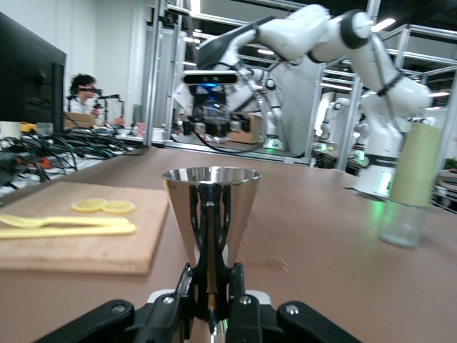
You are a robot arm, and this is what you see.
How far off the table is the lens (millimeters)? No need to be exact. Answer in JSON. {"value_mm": 183}
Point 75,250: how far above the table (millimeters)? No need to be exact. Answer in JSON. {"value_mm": 17}
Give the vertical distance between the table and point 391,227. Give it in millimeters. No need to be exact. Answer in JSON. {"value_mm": 31}
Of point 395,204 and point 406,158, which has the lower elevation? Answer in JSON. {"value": "point 395,204"}
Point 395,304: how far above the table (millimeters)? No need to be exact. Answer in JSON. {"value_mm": 0}
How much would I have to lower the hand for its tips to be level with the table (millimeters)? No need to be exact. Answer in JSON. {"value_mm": 92}
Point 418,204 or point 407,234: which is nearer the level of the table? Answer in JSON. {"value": "point 407,234"}
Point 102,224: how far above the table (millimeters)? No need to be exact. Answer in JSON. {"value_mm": 24}
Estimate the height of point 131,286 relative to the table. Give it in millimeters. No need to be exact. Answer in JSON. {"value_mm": 0}
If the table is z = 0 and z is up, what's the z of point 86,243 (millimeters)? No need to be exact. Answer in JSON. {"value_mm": 18}
